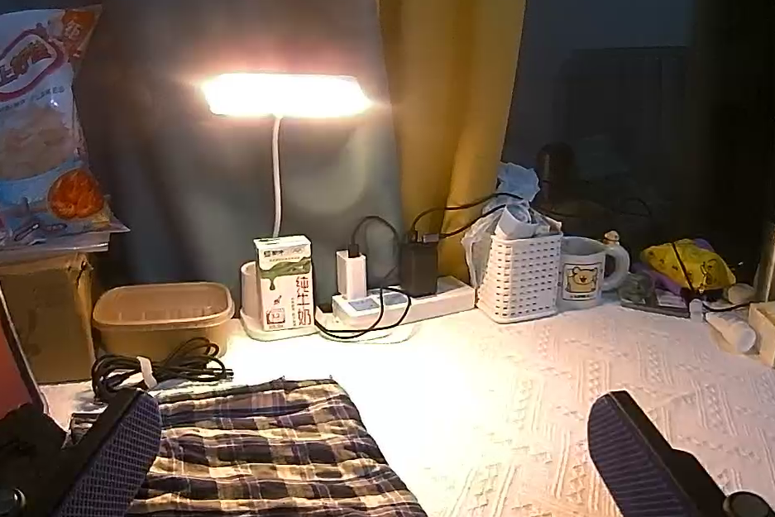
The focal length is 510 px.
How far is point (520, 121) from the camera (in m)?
0.847
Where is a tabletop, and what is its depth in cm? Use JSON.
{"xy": [545, 448], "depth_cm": 39.9}
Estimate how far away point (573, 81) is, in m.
0.858
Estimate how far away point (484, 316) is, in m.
0.662
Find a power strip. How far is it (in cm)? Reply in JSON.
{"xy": [395, 303], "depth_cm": 65.0}
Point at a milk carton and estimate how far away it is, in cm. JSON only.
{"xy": [286, 287], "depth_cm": 59.3}
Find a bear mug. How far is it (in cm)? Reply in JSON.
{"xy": [586, 275], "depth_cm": 65.9}
